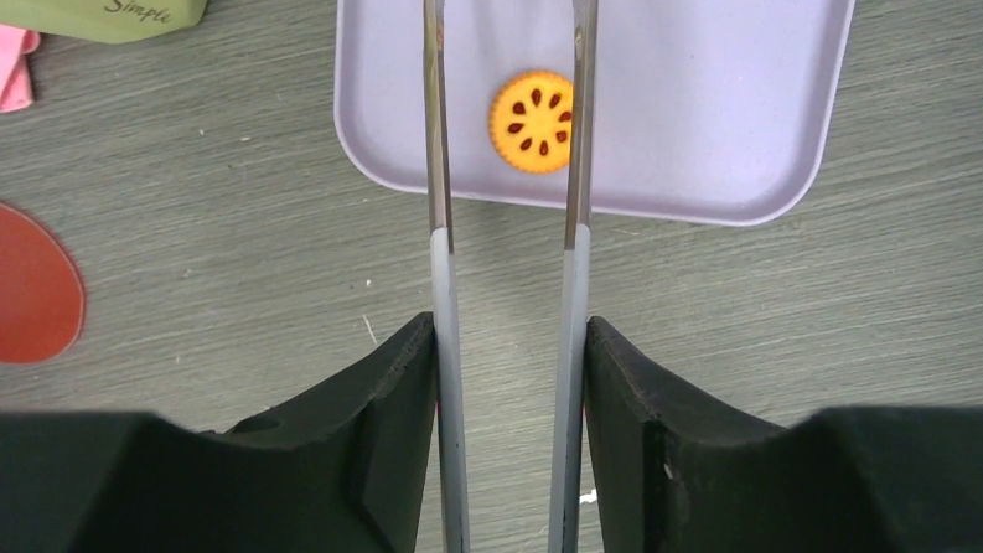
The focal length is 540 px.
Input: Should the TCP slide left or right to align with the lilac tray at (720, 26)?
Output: Right.
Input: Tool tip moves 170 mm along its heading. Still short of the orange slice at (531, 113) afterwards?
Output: No.
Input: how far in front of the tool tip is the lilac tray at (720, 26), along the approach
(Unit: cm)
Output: 15 cm.
